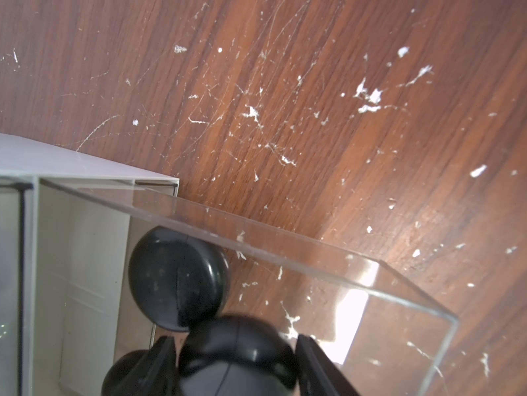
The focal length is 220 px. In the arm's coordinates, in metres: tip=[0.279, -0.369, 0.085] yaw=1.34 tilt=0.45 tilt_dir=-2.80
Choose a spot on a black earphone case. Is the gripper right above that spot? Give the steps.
Black earphone case: pixel (237, 356)
Spot straight below the gripper: (232, 338)
Gap right in the image ≈ 0.005 m
Gap up in the image ≈ 0.001 m
Image right, in the arm's axes = (cos(yaw), sin(yaw)) = (cos(1.34), sin(1.34)) = (0.229, 0.973)
Image up, in the arm's axes = (-sin(yaw), cos(yaw)) = (-0.973, 0.229)
Move = gap right × image right + gap up × image up = 0.005 × (0.229, 0.973) + 0.001 × (-0.973, 0.229) = (0.000, 0.005) m
Target = tip + move = (0.279, -0.369) + (0.000, 0.005) = (0.279, -0.364) m
Distance to move = √(0.000² + 0.005²) = 0.005 m
Lined up (within 0.02 m)? 0.005 < 0.02, so yes
